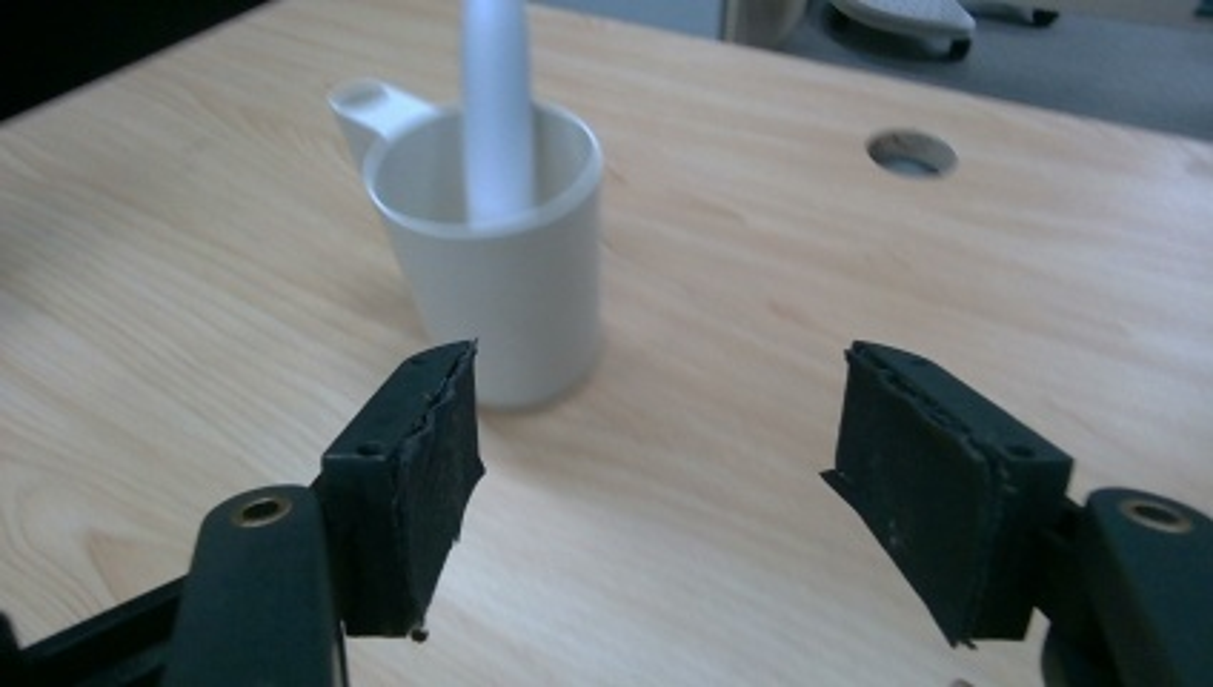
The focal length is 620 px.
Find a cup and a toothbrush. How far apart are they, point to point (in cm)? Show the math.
Cup: at (502, 273), depth ~ 20.6 cm
Toothbrush: at (499, 113), depth ~ 20.4 cm
Gap in the image plane ~ 5.3 cm
Depth gap = 20.6 - 20.4 = 0.2 cm
Total distance = sqrt(gap in the image plane**2 + depth gap**2) = sqrt(5.3**2 + 0.2**2) = 5.3 cm
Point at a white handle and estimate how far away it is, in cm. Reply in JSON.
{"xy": [373, 107], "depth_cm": 22.4}
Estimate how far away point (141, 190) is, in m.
0.367
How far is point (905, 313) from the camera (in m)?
0.278
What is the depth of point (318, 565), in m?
0.058
